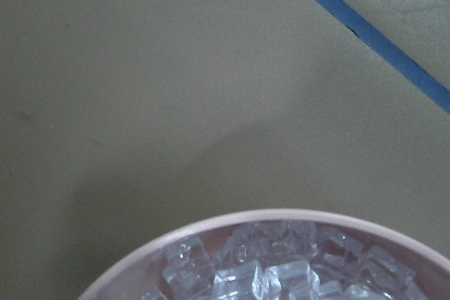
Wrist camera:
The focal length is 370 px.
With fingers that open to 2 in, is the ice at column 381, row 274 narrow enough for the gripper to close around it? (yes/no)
Yes
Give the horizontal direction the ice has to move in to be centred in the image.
Left
